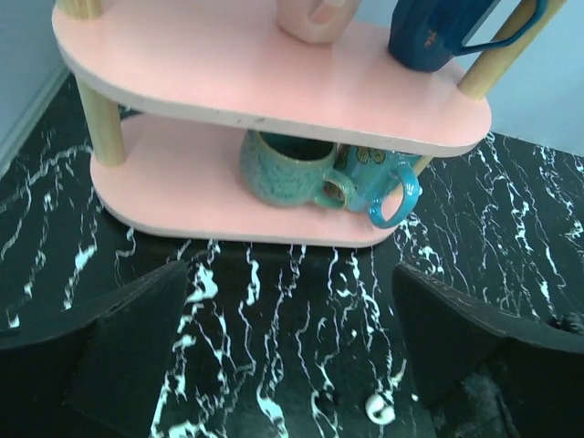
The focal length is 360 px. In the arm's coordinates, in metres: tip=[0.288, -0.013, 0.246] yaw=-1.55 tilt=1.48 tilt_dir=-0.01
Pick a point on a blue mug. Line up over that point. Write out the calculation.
Blue mug: pixel (431, 31)
Where the gripper would land: (225, 381)
Gap right in the image ≈ 0.127 m
Gap up in the image ≈ 0.252 m
Image right, in the arm's axes = (cos(yaw), sin(yaw)) = (cos(-1.55), sin(-1.55)) = (0.021, -1.000)
Image up, in the arm's axes = (-sin(yaw), cos(yaw)) = (1.000, 0.021)
Move = gap right × image right + gap up × image up = 0.127 × (0.021, -1.000) + 0.252 × (1.000, 0.021) = (0.255, -0.122) m
New position = tip + move = (0.288, -0.013) + (0.255, -0.122) = (0.543, -0.135) m
Length of the move = √(0.255² + (-0.122)²) = 0.283 m
Lined up already (within 0.02 m)? 0.283 ≥ 0.02, so no
